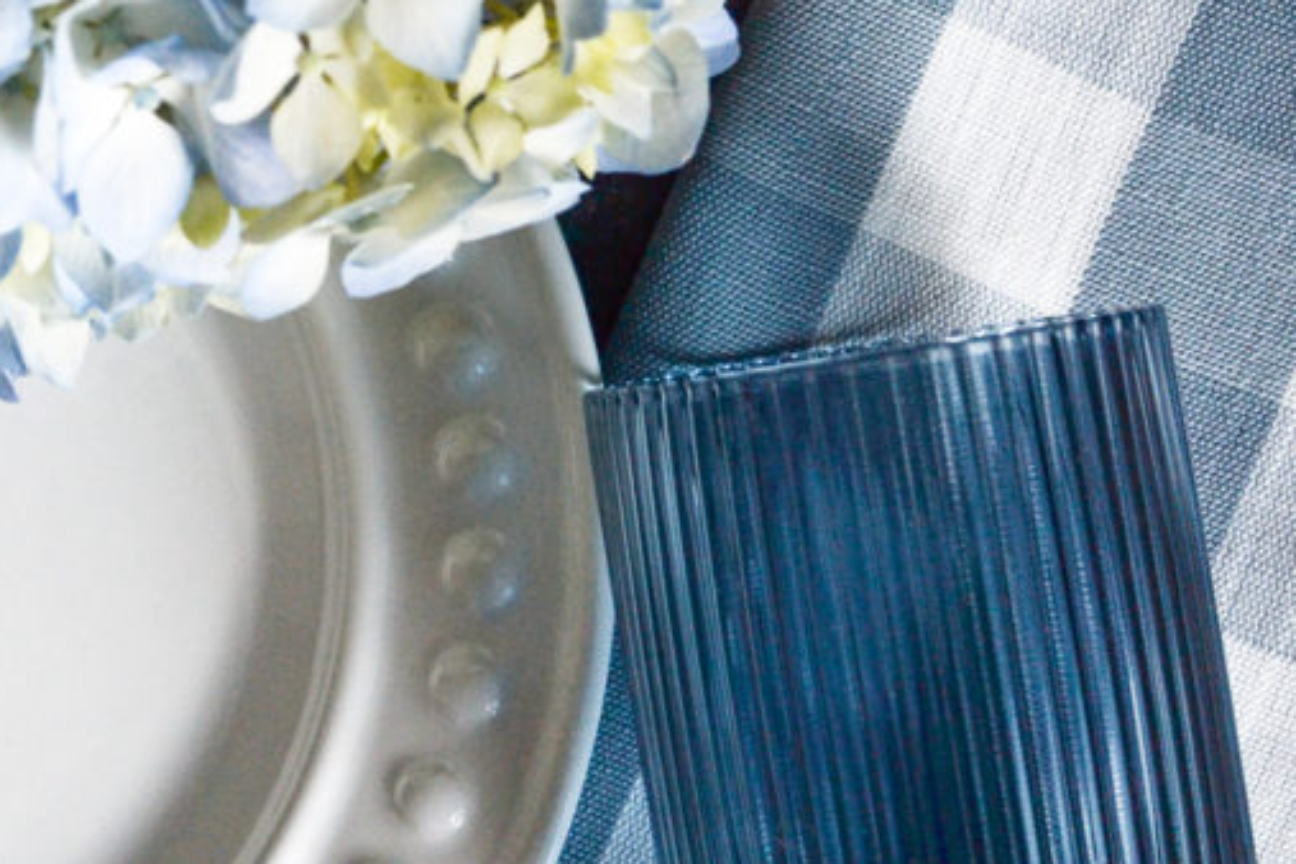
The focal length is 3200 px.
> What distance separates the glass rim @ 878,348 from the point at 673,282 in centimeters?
5.9 cm
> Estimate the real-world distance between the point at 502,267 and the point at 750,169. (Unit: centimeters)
5.1 cm
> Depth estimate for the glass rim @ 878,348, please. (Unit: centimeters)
48.6 cm
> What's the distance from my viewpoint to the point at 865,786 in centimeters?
48.6 cm
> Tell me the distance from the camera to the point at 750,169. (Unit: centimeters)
53.9 cm
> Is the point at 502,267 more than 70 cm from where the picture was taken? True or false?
False
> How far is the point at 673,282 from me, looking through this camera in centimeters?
53.8 cm
